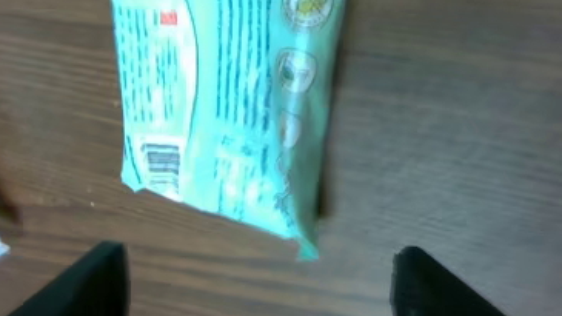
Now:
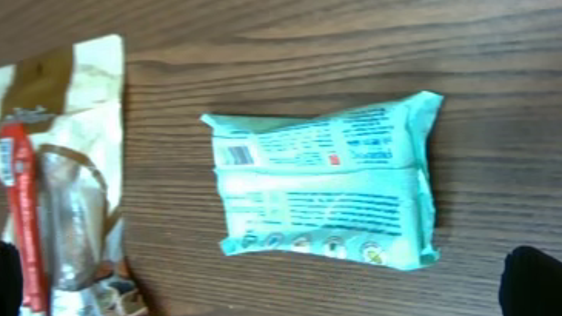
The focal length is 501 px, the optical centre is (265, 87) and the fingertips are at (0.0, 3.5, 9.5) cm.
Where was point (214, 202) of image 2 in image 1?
[65, 75]
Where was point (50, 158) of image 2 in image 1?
out of view
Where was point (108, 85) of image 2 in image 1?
out of view
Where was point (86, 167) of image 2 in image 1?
out of view
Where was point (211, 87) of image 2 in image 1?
out of view
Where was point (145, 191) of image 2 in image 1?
out of view
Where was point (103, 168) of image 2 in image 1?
out of view
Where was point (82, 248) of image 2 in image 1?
out of view
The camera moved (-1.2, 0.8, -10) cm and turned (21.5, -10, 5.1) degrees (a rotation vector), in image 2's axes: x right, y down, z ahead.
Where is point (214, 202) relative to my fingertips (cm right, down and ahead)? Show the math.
Match in image 1: (65, 75)
Lens distortion: small
Without the rotation = (65, 75) rotated by (-21.5, 10, -5.1) degrees = (160, 281)
Shift in y = 281 - 202 = 79 px
Pixels from centre = 281 - 87 = 194 px
Depth = (focal length * move down - pixels from centre * move ahead) / shift = (501 * 0.8 - 194 * (-10)) / 79 = (400.8 - (-1940)) / 79 = 2340.8 / 79 = 29.6 cm
Right of the camera = (x - centre x) * depth / focal length = (214 - 265) * 29.6 / 501 = -3.0 cm
Down from the camera = (y - centre y) * depth / focal length = (202 - 87) * 29.6 / 501 = 6.8 cm
Offset = (right, down, depth) - fingertips = (-3.0, 6.8, 29.6) - (0.0, 3.5, 9.5) = (-3.0, 3.3, 20.1) cm
Between the fingers? no
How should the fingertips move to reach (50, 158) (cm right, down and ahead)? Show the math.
Match in image 1: out of view, so can't triangulate
Estimated depth ~ 31.7 cm
Right of the camera = (x - centre x) * depth / focal length = (50 - 265) * 31.7 / 501 = -13.6 cm
Down from the camera = (y - centre y) * depth / focal length = (158 - 87) * 31.7 / 501 = 4.5 cm
Offset = (right, down, depth) - fingertips = (-13.6, 4.5, 31.7) - (0.0, 3.5, 9.5) = (-13.6, 1.0, 22.2) cm
Between the fingers? no
